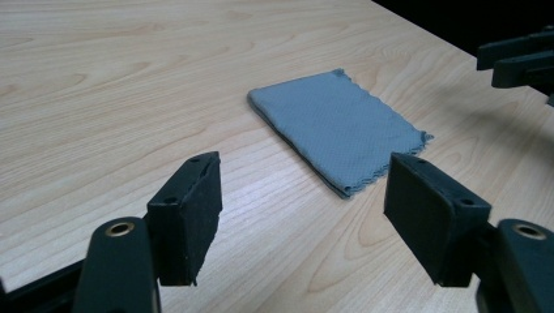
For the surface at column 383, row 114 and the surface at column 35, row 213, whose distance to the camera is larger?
The surface at column 383, row 114.

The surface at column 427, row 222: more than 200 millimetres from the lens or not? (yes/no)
No.

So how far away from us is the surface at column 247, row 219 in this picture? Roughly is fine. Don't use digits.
One hundred sixty-seven millimetres.

